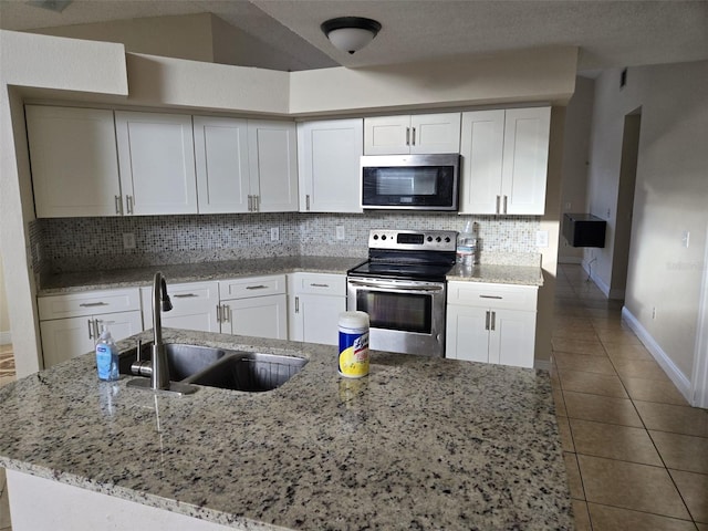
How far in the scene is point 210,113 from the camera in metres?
3.44

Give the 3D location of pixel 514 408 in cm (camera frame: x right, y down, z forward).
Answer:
(44, 39, 130)

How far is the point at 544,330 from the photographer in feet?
12.1

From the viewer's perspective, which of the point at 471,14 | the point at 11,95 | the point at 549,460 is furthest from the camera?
the point at 11,95

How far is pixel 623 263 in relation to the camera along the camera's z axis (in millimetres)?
6223

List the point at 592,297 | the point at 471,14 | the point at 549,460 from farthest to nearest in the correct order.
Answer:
the point at 592,297 > the point at 471,14 > the point at 549,460

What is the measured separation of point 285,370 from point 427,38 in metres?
1.96

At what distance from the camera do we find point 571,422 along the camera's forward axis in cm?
304

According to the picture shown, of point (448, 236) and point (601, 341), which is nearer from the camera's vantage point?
point (448, 236)

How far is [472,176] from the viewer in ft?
11.0

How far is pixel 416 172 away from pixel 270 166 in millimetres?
1154

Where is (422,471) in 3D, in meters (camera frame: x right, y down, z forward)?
(0.14, 0.44, 1.00)

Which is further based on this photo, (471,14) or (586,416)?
(586,416)

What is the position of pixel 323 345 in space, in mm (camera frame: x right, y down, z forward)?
(-119, 314, 1843)

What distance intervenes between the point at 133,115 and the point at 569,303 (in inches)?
212

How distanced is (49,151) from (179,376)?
2.08m

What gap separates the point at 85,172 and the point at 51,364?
127 centimetres

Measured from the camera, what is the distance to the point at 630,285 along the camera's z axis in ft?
17.4

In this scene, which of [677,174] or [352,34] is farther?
[677,174]

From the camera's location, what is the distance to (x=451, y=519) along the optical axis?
86cm

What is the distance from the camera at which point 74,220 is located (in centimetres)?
349

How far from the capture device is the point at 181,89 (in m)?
3.16

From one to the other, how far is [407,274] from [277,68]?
2654 millimetres
